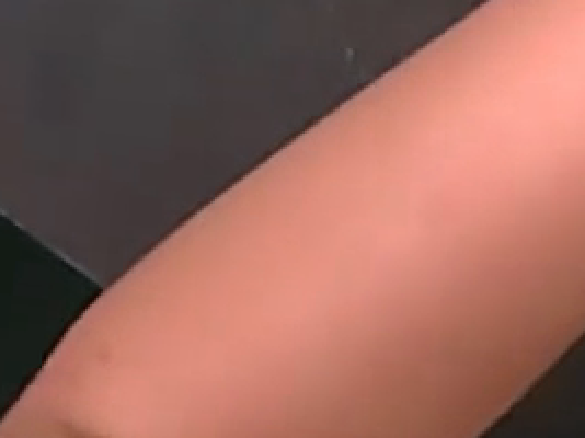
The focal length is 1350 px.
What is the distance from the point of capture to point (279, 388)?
0.275 meters

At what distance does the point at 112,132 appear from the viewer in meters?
0.731

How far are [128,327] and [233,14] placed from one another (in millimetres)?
473

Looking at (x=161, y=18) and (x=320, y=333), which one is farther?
(x=161, y=18)

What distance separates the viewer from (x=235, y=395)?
276 millimetres

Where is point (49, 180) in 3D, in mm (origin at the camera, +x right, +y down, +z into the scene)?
(-132, -21, 727)

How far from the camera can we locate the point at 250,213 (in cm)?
28.2

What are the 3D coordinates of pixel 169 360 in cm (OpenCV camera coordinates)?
(-2.6, 2.9, 28.1)

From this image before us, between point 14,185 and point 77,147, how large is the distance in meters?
0.040

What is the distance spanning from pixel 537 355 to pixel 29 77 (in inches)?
19.51

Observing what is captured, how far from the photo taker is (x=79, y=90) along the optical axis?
733 mm

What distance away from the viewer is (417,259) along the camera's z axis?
26.4 cm

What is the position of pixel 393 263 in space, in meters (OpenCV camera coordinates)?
(0.020, 0.009, 0.265)

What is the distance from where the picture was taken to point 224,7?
0.741 meters

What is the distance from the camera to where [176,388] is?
0.916 ft

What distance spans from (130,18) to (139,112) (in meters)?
0.053

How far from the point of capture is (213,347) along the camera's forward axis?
278 millimetres

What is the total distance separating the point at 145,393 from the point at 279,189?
0.166 ft

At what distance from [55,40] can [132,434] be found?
1.595ft
